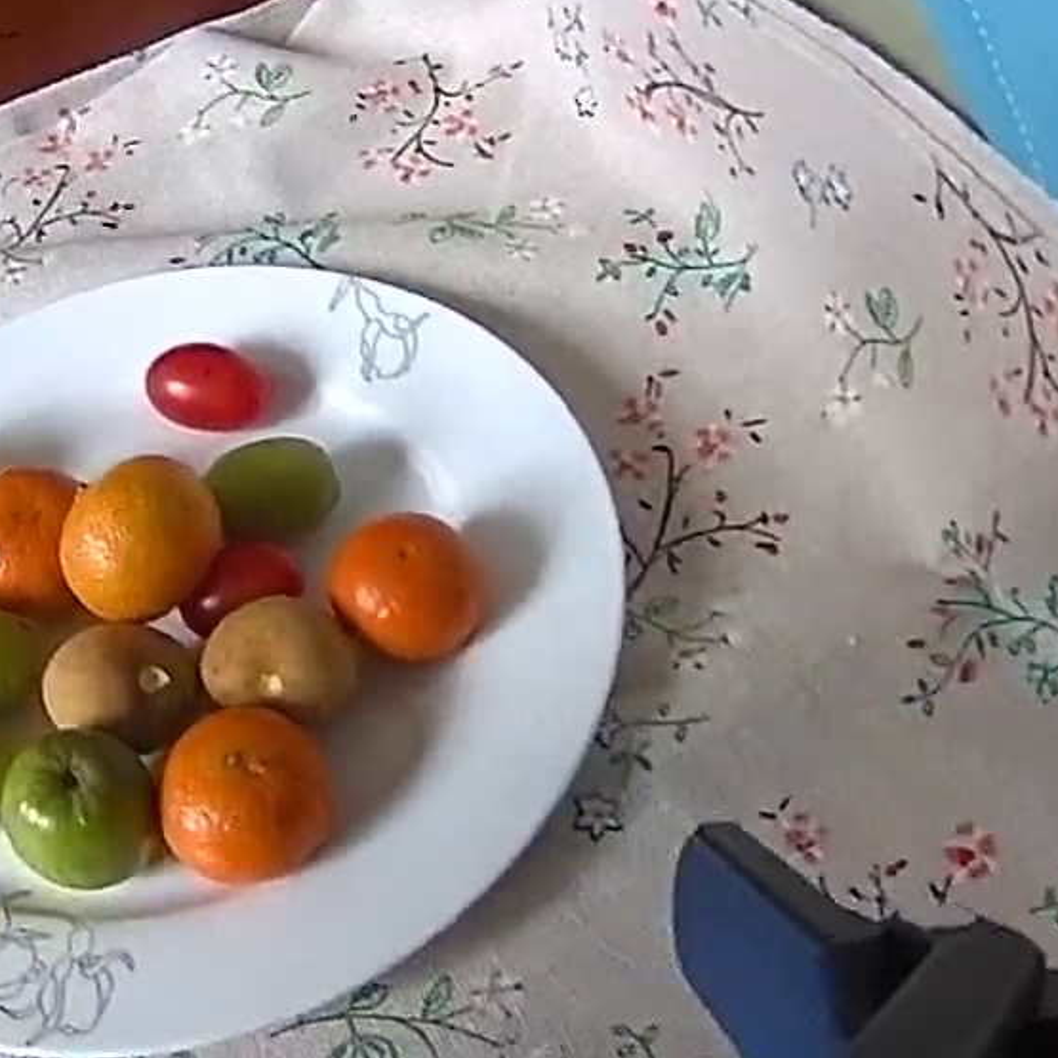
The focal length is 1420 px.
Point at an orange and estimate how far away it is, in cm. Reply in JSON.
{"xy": [246, 799], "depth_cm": 24.9}
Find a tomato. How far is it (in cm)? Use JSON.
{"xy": [246, 567], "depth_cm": 29.2}
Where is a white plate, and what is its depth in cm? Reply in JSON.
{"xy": [458, 757], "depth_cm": 26.7}
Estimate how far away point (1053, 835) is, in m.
0.239
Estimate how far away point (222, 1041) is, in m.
0.235
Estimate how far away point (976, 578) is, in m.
0.273
